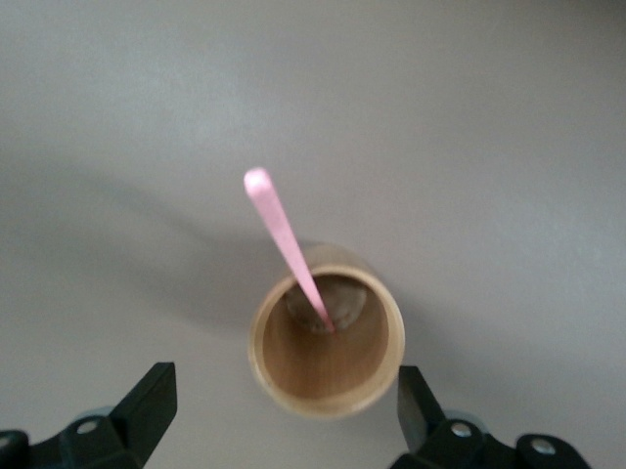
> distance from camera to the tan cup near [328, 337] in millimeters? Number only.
302
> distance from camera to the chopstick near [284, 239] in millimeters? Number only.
136
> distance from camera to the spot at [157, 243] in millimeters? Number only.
320
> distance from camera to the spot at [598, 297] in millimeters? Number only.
317
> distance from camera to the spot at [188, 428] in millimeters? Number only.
333
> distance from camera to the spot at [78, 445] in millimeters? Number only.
97
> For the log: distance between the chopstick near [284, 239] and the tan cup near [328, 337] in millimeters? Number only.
186
